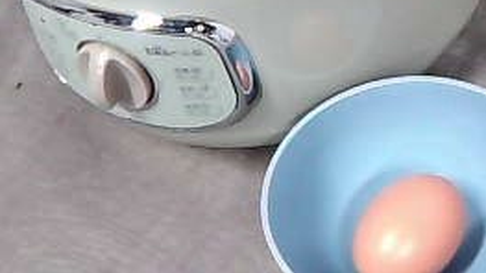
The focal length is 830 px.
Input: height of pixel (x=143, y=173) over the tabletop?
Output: 0.0 centimetres.
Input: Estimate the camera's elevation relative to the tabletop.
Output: 37.1 centimetres.
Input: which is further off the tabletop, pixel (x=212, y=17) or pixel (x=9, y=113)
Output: Pixel (x=212, y=17).
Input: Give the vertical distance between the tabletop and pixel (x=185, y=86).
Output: 8.0 centimetres.
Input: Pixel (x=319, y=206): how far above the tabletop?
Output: 2.2 centimetres.
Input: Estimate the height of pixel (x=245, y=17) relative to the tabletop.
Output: 11.2 centimetres.
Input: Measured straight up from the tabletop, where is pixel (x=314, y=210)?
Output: 2.3 centimetres.
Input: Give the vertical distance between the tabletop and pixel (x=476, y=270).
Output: 1.6 centimetres.
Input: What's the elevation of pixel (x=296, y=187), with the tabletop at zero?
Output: 3.7 centimetres.
